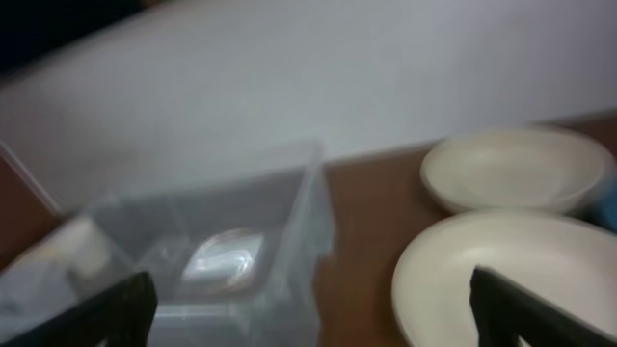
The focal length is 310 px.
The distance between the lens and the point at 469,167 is 485 mm.
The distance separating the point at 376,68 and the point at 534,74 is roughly 256 mm.
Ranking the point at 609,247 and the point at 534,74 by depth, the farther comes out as the point at 534,74.
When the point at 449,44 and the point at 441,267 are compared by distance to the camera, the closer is the point at 441,267.
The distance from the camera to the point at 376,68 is 562 mm.
